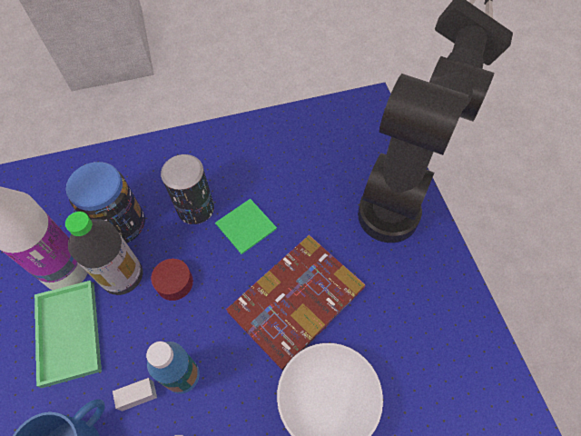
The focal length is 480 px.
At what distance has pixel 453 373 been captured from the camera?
2.327 ft

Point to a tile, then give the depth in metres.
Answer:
(246, 226), 0.828 metres

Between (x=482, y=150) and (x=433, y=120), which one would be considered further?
(x=482, y=150)

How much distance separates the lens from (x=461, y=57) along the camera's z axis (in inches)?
30.53

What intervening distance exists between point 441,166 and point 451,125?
1.298m

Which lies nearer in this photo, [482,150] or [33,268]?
[33,268]

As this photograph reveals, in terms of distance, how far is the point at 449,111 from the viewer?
57.3 centimetres

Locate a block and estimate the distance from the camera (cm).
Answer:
[134,394], 67.5 cm

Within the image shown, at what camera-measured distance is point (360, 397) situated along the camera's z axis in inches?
27.02

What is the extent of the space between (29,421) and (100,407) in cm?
8.5

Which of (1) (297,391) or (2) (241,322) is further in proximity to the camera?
(2) (241,322)

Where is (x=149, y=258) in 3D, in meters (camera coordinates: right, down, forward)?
(-0.238, 0.068, 0.807)

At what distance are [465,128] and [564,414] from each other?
3.483ft

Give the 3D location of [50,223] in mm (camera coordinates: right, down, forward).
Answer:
(-340, 8, 677)

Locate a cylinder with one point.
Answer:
(172, 279)

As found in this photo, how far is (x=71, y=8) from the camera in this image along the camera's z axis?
1.713 metres

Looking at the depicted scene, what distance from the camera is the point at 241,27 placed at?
86.72 inches

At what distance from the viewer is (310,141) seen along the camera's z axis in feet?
3.028

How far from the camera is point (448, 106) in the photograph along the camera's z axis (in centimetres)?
57.4

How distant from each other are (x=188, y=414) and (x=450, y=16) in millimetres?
780

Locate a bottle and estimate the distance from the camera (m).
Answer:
(172,367), 0.610 m
